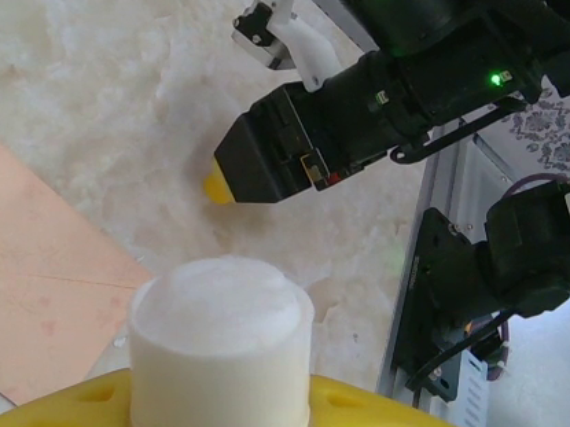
1. Estimate the camera's range to the point at [199, 299]. Use millimeters. Reply in plain English.
The range from the camera to the point at [199, 299] is 64 millimetres.
2. How far does the camera sit from the point at [225, 313], in millimeters? Reply in plain English.
The depth at the point at [225, 313] is 62 millimetres.
3. i need the depth for the point at [100, 74]
Use millimeters. Reply in plain English.
The camera's distance to the point at [100, 74] comes out to 389 millimetres.
4. The glue stick at [220, 338]: more than 130 millimetres from the lens or not? Return a boolean.
false
5. The glue stick at [220, 338] to the point at [431, 30], how far, in millimeters? Reply in plain English.
Straight-line distance, the glue stick at [220, 338] to the point at [431, 30]: 239 millimetres.
